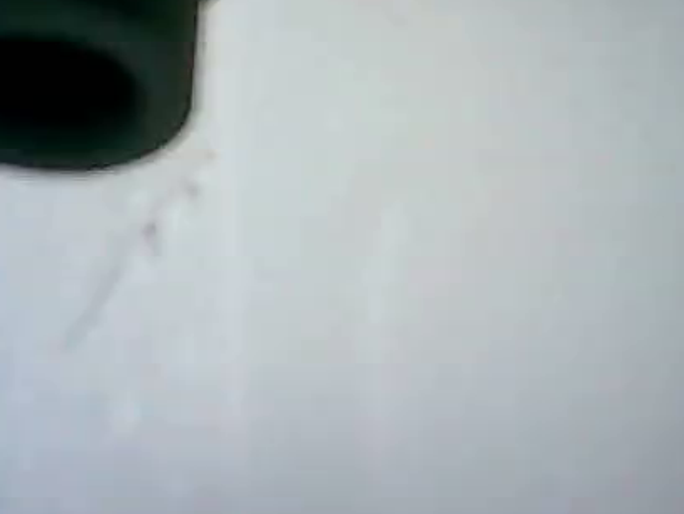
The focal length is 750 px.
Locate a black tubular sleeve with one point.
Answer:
(39, 77)

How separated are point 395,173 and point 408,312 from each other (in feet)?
0.14

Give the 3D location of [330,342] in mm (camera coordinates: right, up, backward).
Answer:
(-4, -26, -236)

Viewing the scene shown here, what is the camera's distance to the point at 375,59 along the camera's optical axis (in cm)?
20.5

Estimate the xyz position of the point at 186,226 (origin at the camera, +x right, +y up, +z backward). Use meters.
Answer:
(-0.046, 0.009, -0.224)

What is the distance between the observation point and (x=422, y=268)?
226 millimetres

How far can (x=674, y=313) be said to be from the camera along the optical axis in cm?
22.8

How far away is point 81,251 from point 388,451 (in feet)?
0.38

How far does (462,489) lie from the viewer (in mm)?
253

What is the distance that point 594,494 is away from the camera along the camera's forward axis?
252 mm

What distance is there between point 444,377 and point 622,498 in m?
0.07

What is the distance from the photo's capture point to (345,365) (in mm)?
239

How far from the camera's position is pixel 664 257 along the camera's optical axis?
222 mm

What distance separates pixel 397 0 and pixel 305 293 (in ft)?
0.29

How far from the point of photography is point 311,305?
23.2cm
